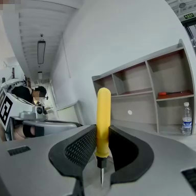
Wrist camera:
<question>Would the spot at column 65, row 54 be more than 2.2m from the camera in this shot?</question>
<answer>No</answer>
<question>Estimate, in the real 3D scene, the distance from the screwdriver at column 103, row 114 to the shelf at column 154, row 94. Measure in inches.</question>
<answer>19.0in</answer>
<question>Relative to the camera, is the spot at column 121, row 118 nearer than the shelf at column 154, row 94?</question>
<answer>No</answer>
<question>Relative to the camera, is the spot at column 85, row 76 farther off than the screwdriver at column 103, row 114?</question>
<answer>Yes</answer>
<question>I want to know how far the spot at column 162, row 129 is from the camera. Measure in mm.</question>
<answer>478mm</answer>
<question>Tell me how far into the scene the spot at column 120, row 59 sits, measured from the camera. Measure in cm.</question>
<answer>66.7cm</answer>
